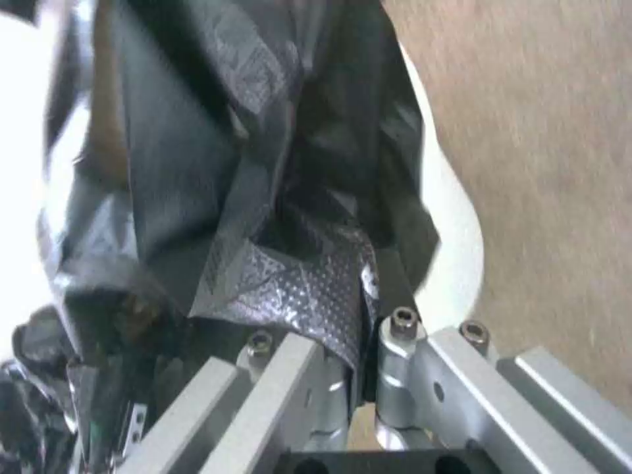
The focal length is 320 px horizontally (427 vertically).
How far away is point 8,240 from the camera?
0.58 meters

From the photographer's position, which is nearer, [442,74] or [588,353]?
[588,353]

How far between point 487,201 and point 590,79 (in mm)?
148

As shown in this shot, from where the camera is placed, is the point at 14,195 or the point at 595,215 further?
the point at 14,195

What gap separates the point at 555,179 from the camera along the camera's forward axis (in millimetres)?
377

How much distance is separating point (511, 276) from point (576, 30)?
0.24 m

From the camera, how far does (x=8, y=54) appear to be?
408 millimetres

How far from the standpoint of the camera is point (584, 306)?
0.35 metres

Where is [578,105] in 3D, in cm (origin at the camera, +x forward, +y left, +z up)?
(37.2, -30.6, 11.6)

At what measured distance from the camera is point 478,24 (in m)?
0.45

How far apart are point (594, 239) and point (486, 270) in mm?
111

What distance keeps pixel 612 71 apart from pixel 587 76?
21 mm

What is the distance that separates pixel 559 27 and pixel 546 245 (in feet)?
0.67

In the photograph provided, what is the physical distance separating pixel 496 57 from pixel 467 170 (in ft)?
0.40

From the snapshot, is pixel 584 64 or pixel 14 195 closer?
pixel 584 64

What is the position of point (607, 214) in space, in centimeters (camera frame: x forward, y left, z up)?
(34.6, -31.5, 1.8)

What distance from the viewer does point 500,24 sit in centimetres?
43.6

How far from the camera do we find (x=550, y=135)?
0.38 m

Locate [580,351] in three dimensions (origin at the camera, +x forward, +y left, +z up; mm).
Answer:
(347, -287, -94)

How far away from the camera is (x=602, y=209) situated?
34.9cm

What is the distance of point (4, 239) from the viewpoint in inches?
22.47
